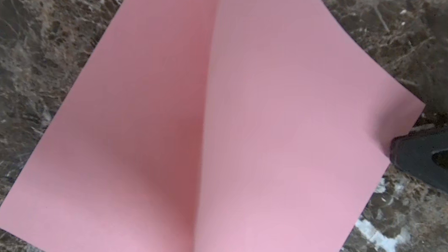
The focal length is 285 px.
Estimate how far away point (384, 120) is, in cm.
18.5
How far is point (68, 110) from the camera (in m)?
0.150
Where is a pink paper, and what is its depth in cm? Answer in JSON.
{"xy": [135, 131], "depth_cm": 15.7}
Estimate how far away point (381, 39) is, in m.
0.180
